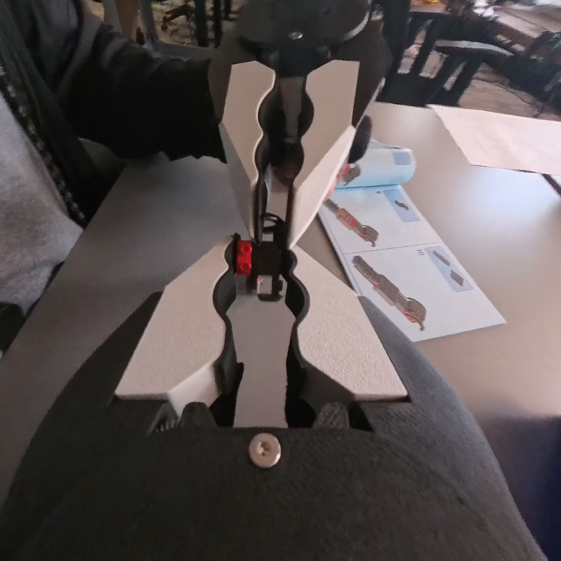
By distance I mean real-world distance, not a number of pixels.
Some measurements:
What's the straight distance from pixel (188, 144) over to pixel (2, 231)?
178 millimetres
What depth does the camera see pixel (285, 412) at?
189 millimetres
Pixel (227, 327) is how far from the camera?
81 millimetres
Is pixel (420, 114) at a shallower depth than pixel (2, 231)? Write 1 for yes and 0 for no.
0
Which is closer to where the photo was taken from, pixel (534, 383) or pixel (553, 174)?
Pixel (534, 383)
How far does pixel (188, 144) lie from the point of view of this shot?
273 millimetres
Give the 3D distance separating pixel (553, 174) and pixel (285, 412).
533 millimetres
